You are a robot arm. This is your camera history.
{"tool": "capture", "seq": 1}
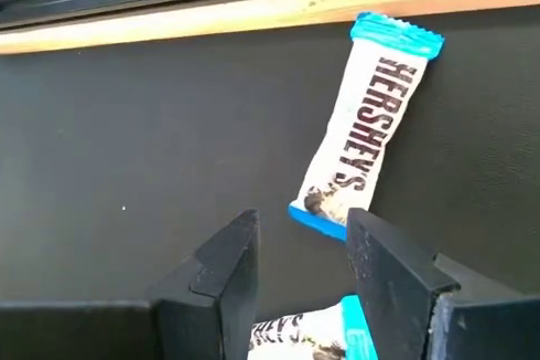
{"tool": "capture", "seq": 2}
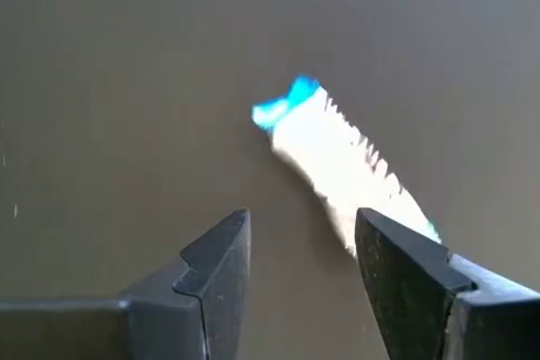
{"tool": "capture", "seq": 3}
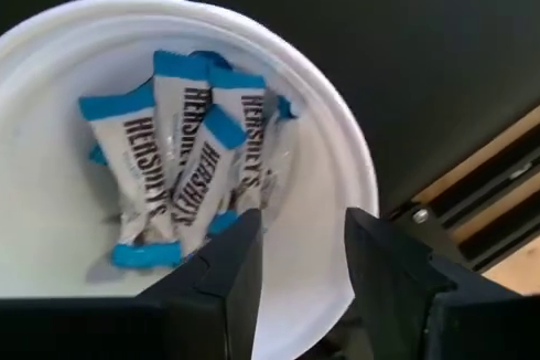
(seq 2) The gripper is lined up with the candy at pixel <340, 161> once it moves 0.6 inches right and 0.2 inches up.
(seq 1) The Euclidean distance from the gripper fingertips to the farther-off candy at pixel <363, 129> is 1.8 inches.
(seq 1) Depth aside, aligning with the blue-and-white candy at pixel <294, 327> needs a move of 0.1 inches left and 2.6 inches down.
